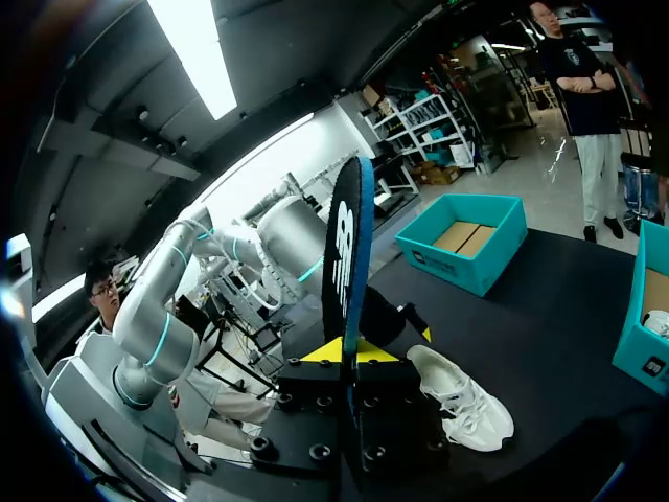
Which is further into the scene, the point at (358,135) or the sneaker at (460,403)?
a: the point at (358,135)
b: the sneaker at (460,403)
a: the point at (358,135)
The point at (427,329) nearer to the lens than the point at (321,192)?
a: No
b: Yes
b: Yes
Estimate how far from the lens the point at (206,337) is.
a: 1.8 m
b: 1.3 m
a: 1.8 m
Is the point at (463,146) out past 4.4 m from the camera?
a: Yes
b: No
b: No
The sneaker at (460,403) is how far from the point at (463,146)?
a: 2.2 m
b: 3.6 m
b: 3.6 m
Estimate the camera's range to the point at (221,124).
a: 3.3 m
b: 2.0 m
a: 3.3 m
